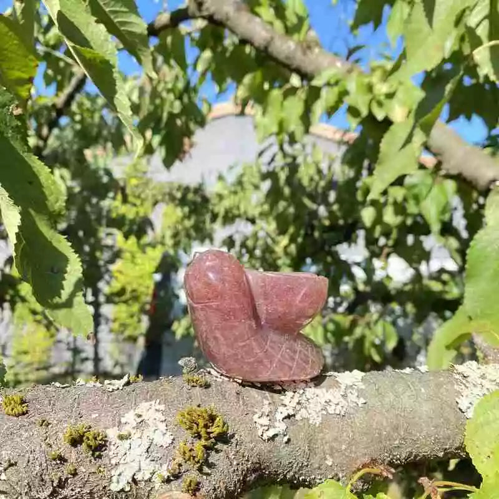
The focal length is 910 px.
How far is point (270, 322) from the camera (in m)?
0.374
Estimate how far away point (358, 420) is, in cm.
36.3
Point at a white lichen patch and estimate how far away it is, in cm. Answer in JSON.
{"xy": [309, 404], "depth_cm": 36.1}
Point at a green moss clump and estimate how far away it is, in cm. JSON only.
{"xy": [203, 423], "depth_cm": 33.5}
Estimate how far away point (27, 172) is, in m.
0.363
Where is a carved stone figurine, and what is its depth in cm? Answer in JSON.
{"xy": [254, 318], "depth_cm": 36.9}
